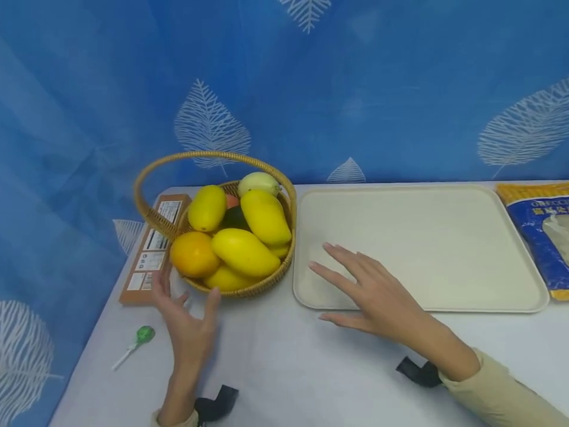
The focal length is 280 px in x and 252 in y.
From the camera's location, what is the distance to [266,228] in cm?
46.7

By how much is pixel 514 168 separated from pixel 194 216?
694 mm

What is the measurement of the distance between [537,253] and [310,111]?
19.80 inches

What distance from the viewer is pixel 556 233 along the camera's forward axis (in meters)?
0.478

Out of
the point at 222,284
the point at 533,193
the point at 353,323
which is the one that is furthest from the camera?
the point at 533,193

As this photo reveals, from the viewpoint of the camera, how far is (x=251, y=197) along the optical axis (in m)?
0.469

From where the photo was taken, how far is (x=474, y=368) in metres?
0.310

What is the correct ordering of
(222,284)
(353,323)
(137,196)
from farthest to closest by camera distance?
(222,284) > (137,196) > (353,323)

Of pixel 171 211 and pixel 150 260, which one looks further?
pixel 171 211

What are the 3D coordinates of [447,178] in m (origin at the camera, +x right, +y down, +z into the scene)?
(0.395, -0.094, 0.658)

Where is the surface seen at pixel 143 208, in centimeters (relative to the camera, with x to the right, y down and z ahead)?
(-22.0, -0.9, 44.3)

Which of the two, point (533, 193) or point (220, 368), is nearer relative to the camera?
point (220, 368)

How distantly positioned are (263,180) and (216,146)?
0.147m

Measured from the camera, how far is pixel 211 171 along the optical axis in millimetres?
679

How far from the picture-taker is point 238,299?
511 millimetres

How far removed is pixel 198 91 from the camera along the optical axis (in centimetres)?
50.9

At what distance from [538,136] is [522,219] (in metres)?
0.181

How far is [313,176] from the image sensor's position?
0.681 m

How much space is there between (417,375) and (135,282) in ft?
1.622

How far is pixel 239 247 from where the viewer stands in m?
0.446

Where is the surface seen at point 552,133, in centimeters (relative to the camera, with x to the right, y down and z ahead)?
(51.3, -17.1, 51.4)

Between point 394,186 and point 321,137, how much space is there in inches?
8.56
